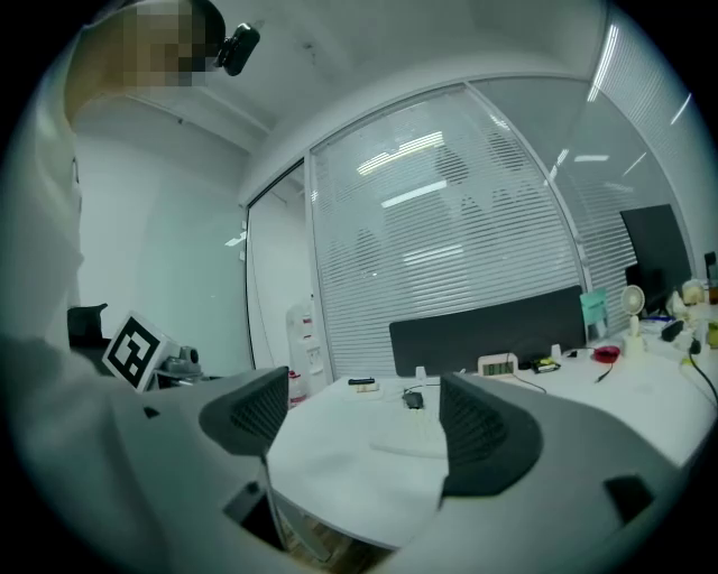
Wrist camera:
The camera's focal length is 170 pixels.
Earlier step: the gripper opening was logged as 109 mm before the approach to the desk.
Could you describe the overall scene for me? This is a fisheye view of a bright office with glass walls and horizontal blinds, seen past two dark ridged gripper fingers. A white work surface holds a scatter of small items, with a dark screen-like panel along its back and a monitor on the right. Part of a person in white is visible on the left, with the face pixelated.
closer to camera: the surface at 476,297 or the point located at 415,399? The point located at 415,399.
Find the distance between the surface at 393,170 and the camera. 31.7 inches.
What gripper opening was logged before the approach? The logged gripper opening was 109 mm.
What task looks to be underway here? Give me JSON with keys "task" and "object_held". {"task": "an open gripper is pointed toward a white desk, perhaps to pick up one of the small items; the exact task is unclear", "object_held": null}
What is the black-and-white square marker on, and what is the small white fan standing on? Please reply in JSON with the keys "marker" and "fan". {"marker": "on the face of a white box-like object", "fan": "on the white desk"}
